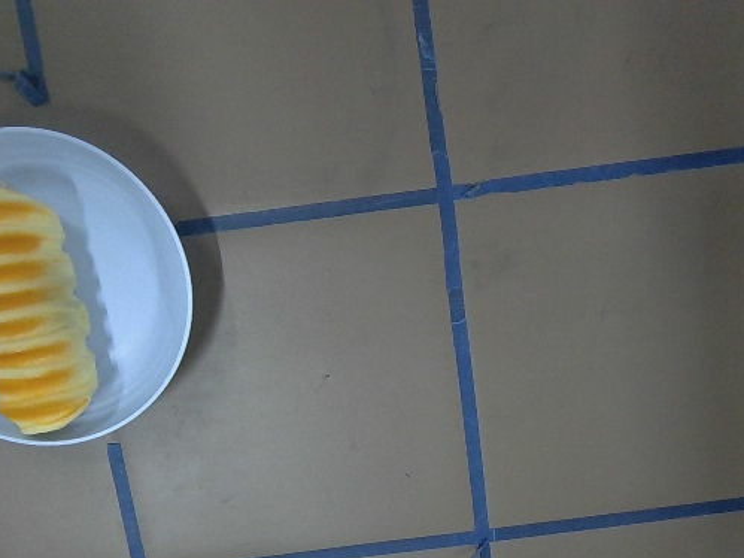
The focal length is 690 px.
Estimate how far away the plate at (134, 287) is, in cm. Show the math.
Real size ~ 19.5 cm
Edge pixels: (66, 135), (66, 443)
Size in pixels = 443 - 135 = 308 px
Distance from the camera = focal length * real size / size in pixels = 690 * 19.5 / 308 = 43.7 cm
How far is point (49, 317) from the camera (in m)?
0.42
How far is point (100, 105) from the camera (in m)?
0.44
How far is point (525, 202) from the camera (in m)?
0.45
